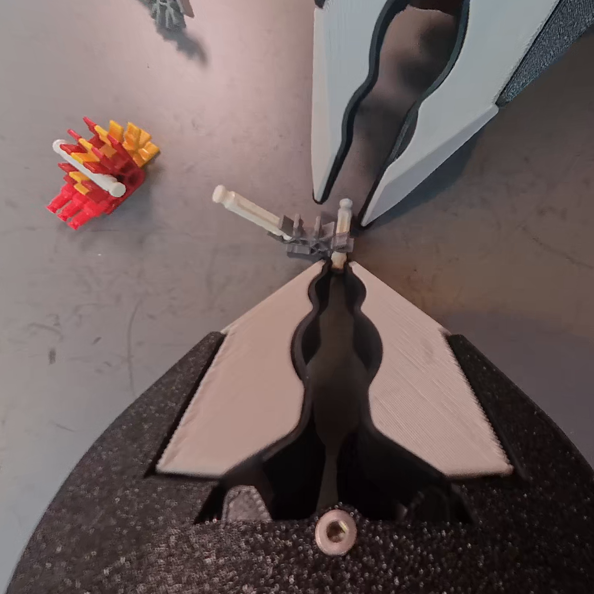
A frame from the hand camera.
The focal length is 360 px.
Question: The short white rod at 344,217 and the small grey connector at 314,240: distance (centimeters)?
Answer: 1.8

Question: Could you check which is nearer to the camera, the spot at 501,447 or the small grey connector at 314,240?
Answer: spot at 501,447

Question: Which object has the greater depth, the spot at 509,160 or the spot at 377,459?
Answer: spot at 509,160

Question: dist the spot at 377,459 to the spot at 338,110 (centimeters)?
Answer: 11.6

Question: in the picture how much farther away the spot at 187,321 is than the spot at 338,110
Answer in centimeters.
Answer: 2.3

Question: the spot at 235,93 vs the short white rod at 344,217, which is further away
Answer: spot at 235,93

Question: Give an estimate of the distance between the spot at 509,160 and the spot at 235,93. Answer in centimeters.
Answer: 13.8

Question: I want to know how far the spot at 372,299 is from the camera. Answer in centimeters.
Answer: 11.0

